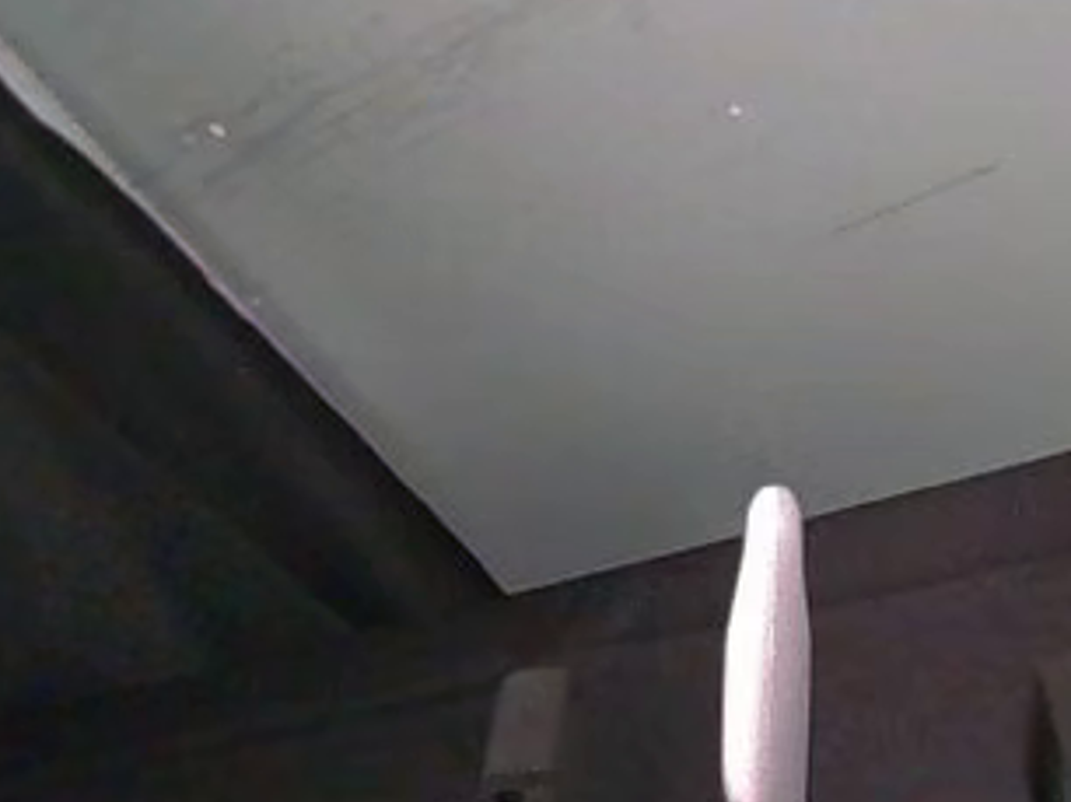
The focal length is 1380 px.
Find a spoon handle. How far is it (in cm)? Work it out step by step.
Pixel: (768, 712)
Edge pixels: (722, 747), (810, 747)
Span in pixels = 810 − 722 = 88 px
Physical span ≈ 1.1 cm
Depth = focal length × physical span ÷ span in pixels = 1380 × 1.1 ÷ 88 = 17.3 cm
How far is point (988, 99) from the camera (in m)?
0.710
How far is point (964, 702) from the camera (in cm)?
36.8
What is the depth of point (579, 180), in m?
0.820
